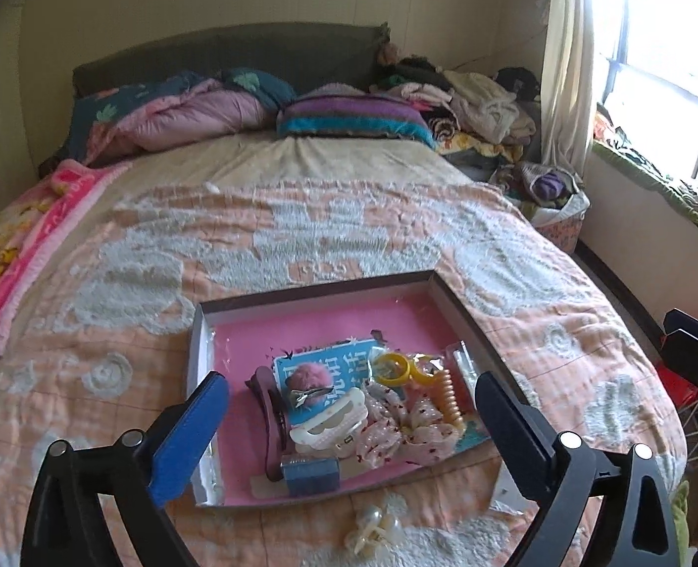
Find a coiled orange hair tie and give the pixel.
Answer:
(450, 397)

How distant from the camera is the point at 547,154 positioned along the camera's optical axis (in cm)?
139.2

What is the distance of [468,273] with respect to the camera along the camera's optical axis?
0.454 m

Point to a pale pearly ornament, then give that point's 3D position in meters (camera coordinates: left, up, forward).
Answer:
(370, 522), at (-0.016, -0.178, 0.177)

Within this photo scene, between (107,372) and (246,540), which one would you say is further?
(107,372)

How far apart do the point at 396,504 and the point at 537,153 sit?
191.4 centimetres

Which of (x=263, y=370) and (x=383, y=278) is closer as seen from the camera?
(x=263, y=370)

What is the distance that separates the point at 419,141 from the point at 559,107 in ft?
3.444

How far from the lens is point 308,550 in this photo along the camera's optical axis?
16.8 cm

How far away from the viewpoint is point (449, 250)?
0.503 meters

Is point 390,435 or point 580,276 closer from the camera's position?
point 390,435

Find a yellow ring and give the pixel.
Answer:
(392, 368)

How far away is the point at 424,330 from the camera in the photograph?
14.07 inches

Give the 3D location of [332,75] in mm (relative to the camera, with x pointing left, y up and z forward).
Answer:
(103, 1290, 1573)

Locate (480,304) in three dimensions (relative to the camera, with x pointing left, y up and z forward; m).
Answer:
(-0.184, -0.028, 0.398)

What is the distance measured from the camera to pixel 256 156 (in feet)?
2.739

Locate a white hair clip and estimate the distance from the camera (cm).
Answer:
(330, 423), 23.4 cm

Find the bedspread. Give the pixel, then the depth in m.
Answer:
(301,234), 0.501 m

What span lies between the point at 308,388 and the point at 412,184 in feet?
1.891

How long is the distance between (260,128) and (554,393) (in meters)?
1.287

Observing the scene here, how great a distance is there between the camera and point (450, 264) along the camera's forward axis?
470 mm

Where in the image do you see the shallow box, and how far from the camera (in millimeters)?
(442, 293), 379 millimeters

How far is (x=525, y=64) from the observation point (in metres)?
1.402
